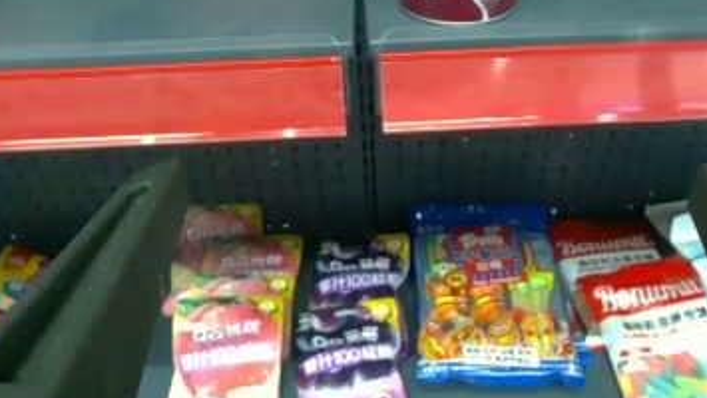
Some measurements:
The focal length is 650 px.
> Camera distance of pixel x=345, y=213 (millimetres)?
Around 800 mm
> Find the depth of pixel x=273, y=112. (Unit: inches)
Around 13.0 in
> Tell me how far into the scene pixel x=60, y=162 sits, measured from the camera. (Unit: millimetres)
Around 743 mm
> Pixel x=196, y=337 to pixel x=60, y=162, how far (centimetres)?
Around 26.0 cm
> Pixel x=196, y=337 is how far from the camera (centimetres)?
Around 66.2 cm
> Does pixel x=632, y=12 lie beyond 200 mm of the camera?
Yep
